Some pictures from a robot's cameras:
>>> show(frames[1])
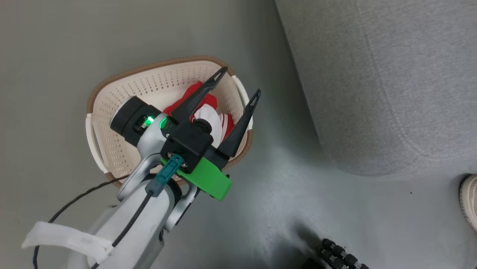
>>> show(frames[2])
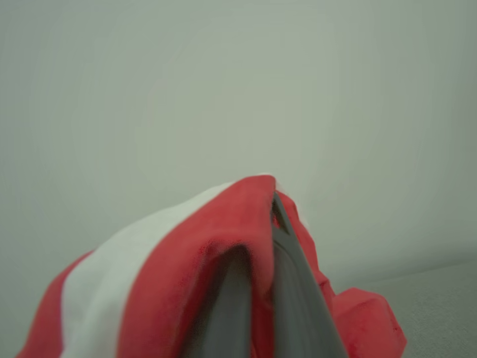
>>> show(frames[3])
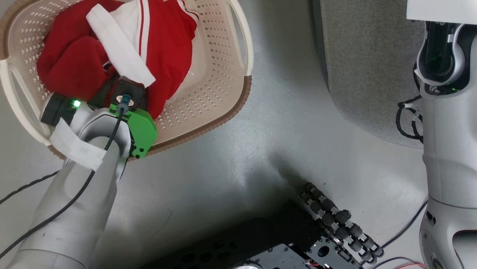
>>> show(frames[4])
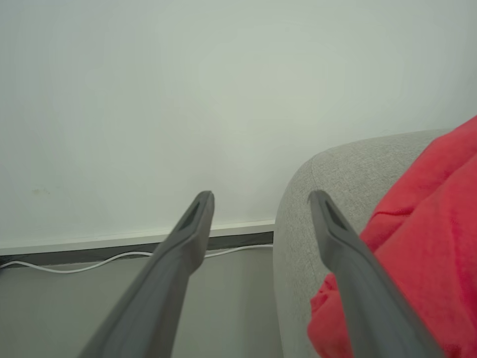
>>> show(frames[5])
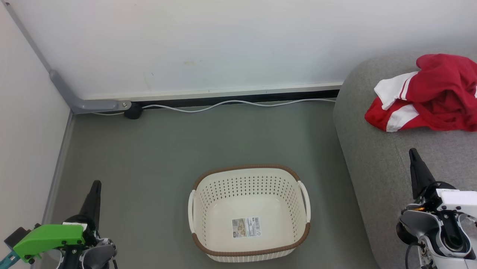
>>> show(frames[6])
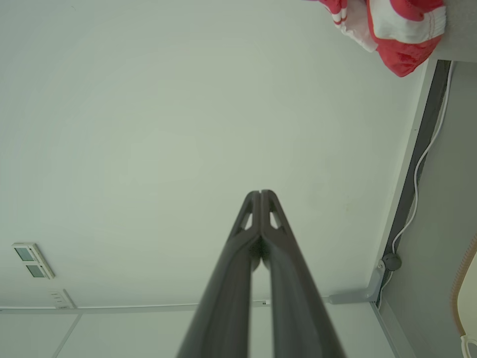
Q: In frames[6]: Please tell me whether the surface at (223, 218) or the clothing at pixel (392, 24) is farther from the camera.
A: the surface at (223, 218)
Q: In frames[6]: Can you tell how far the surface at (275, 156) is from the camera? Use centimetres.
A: 64.7cm
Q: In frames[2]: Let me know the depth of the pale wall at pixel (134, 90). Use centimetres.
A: 37.7cm
